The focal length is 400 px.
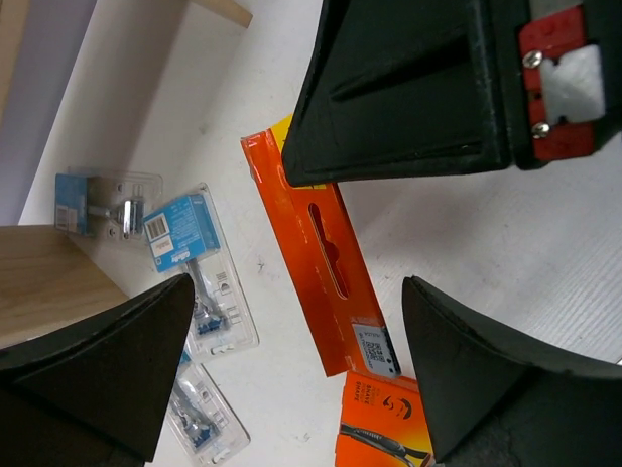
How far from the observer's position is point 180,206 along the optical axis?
447mm

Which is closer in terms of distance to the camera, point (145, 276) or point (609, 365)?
point (609, 365)

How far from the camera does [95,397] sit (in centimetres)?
8.2

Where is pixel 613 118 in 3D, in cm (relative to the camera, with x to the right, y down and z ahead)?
(3.9, -1.5, 5.1)

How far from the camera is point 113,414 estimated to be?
0.09 meters

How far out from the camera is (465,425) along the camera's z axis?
9.0 centimetres

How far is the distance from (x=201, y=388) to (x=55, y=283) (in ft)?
0.73

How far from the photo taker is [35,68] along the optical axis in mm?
534

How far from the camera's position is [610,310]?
0.949 feet

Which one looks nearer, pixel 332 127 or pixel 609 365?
pixel 609 365

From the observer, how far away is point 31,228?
563 mm

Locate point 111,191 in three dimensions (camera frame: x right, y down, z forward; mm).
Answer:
(-267, -57, 529)

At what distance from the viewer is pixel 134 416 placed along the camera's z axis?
0.10 metres

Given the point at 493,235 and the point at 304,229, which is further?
the point at 493,235

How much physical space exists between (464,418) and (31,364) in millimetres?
89

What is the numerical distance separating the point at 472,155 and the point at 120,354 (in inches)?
3.52

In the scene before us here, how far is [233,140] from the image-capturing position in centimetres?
43.6

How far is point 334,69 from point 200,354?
43.7 cm

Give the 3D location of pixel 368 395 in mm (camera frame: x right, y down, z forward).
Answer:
(52, 147, 356)

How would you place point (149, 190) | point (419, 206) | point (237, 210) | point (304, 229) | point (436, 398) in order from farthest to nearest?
point (149, 190)
point (237, 210)
point (419, 206)
point (304, 229)
point (436, 398)

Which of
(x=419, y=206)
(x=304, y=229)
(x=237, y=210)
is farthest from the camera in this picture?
(x=237, y=210)

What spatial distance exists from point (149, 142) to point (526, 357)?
0.51 metres

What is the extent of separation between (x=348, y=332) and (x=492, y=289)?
0.744 ft
